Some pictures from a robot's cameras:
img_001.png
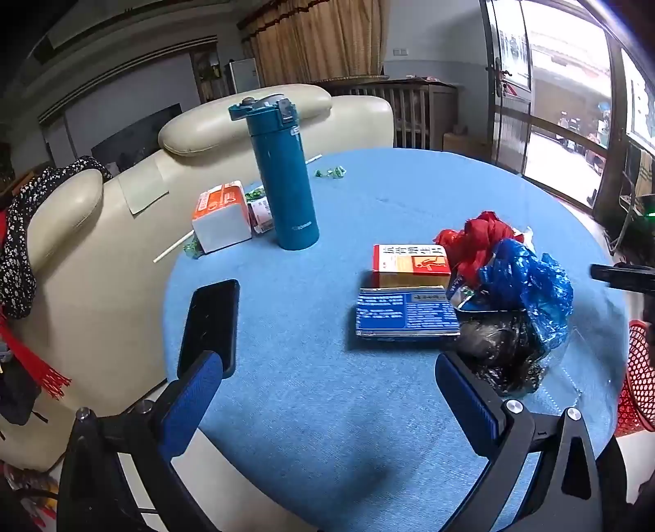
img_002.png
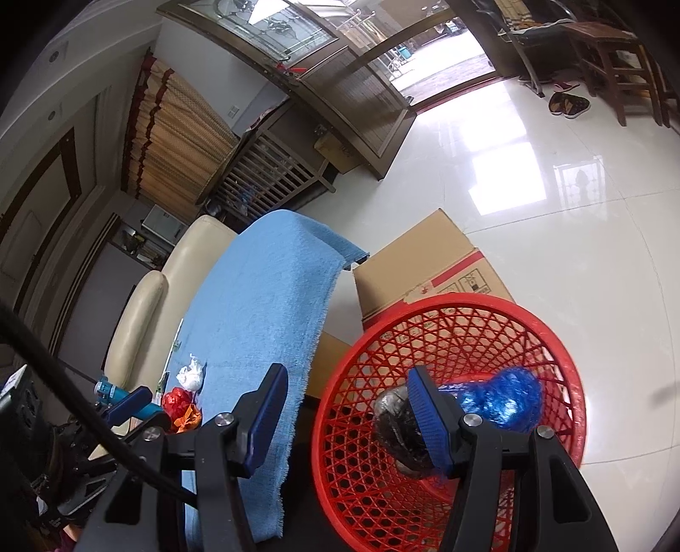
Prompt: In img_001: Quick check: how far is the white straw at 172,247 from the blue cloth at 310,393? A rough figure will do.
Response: 21 inches.

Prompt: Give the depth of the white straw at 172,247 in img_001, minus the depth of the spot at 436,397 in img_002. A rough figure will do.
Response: 18 inches.

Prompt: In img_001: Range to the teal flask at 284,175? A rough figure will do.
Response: 12 inches.

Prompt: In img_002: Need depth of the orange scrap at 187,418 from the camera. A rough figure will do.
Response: 13 inches.

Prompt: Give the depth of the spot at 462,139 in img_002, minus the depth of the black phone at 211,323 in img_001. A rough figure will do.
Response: 36 inches.

